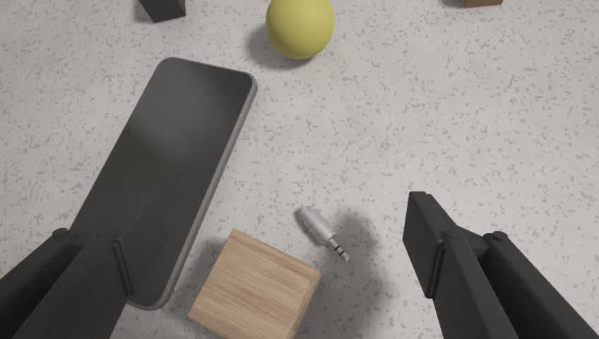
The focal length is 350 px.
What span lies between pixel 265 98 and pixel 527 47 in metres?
0.166

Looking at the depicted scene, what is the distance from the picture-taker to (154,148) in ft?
0.700

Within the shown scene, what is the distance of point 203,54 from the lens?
0.806 feet

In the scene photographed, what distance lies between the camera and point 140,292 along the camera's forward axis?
0.183 m

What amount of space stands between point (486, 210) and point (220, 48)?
0.198m

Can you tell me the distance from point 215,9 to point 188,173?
133mm

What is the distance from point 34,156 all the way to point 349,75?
214 mm

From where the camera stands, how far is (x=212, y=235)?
0.650ft

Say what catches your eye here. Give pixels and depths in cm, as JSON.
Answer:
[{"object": "block", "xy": [254, 292], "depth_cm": 14.5}, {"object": "ball", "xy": [299, 27], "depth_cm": 19.9}, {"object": "phone", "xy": [172, 159], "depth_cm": 20.9}, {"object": "plug", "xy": [321, 229], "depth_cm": 18.2}]

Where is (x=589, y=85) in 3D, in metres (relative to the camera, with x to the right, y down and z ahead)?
(0.169, -0.049, 0.203)

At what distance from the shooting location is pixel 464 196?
18.9 cm

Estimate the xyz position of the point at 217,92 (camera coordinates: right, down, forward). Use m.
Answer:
(-0.053, -0.049, 0.222)

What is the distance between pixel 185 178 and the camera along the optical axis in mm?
204

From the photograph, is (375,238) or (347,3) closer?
(375,238)

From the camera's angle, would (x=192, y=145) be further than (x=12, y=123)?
No

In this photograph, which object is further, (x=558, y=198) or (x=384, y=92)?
(x=384, y=92)

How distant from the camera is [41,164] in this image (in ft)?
0.751

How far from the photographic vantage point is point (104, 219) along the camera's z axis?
0.658 feet
